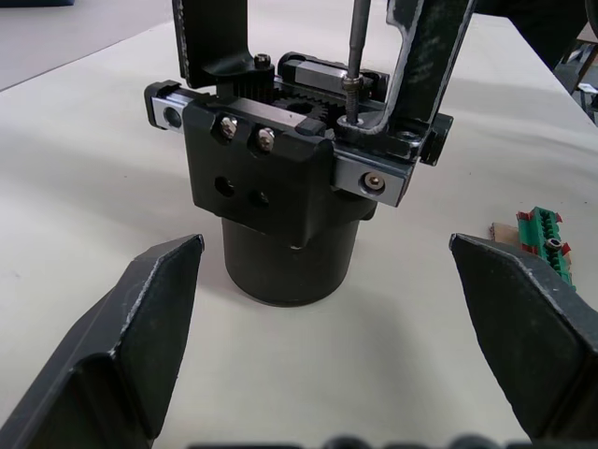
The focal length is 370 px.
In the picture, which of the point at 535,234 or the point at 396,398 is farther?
the point at 535,234

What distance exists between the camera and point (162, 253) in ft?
0.267

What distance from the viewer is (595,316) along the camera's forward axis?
0.201ft

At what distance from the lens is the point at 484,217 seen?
0.176 meters

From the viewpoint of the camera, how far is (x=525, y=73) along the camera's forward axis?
358mm

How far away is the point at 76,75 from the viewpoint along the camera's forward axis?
0.271 m

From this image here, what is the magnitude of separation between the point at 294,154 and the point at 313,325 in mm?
65

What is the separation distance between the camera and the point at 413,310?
0.130 meters

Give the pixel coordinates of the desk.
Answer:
(85, 177)

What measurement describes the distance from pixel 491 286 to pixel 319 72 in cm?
7.8

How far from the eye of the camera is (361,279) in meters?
0.139

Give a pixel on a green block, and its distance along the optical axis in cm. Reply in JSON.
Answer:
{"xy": [532, 234], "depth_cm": 14.9}

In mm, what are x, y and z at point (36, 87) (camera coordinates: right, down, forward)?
(-180, -92, 251)

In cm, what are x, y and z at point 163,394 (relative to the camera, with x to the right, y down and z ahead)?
(-2.7, 3.4, 7.2)

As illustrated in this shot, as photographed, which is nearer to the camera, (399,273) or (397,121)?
(397,121)

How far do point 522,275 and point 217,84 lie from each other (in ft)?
0.303

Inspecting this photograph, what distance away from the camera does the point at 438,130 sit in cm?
9.8

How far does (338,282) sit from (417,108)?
0.229ft

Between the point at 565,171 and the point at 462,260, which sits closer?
the point at 462,260
